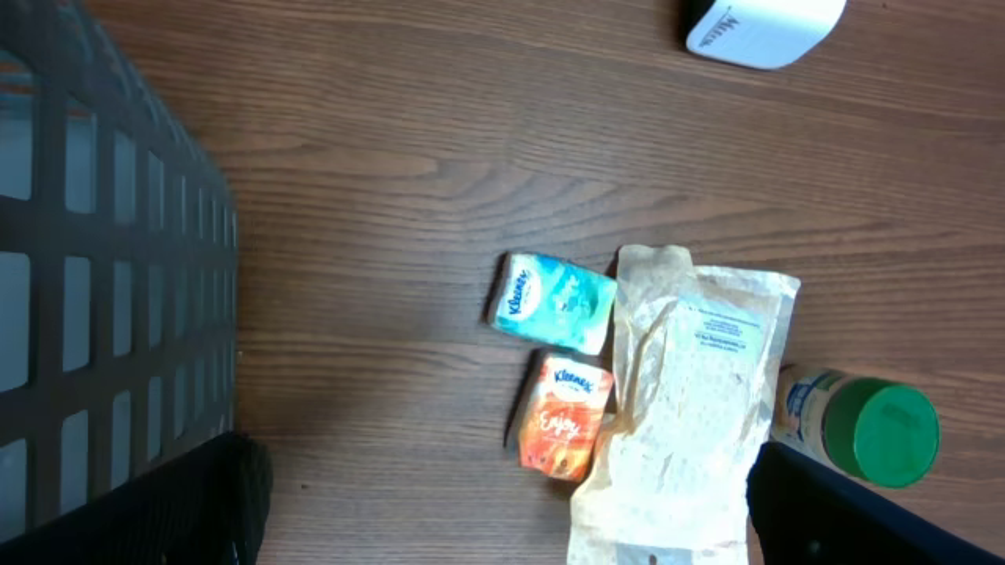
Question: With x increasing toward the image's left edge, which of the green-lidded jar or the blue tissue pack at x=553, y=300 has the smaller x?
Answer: The green-lidded jar

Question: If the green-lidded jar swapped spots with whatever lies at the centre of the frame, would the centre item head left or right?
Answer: Right

